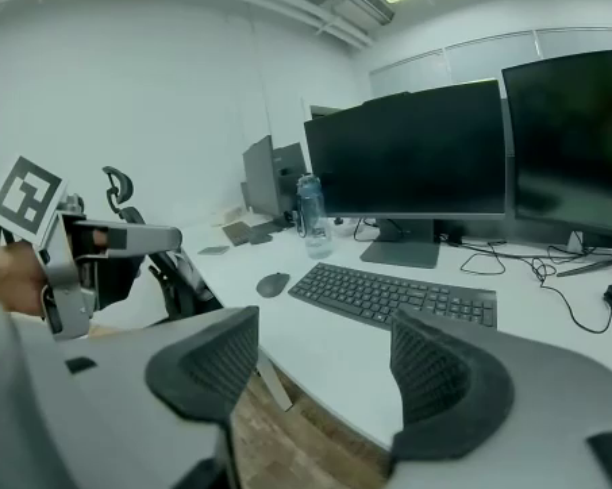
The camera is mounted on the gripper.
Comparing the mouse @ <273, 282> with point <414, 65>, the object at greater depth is point <414, 65>.
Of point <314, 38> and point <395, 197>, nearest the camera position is point <395, 197>.
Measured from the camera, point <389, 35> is 1.9 m away.
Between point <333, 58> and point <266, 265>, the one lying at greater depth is point <333, 58>.
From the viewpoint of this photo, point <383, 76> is 2.3 m away.
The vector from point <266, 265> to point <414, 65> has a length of 3.2 m.
